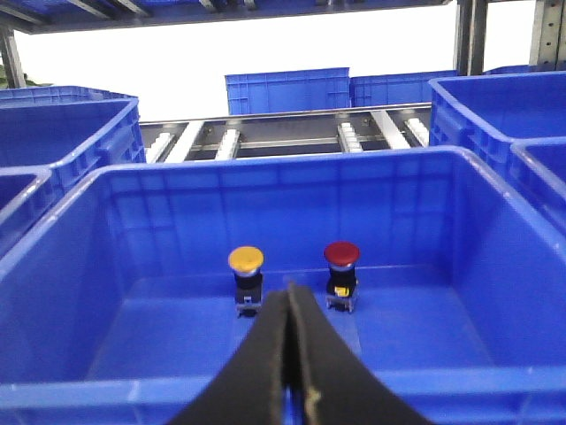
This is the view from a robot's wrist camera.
In camera coordinates, the red button @ 342,252 has a depth of 18.8 in.
The width of the yellow button @ 246,258 is 1.5 in.
The true width of the red button @ 342,252 is 1.5 in.
When the blue crate @ 313,88 and the yellow button @ 246,258 are compared by distance to the camera, the closer is the yellow button.
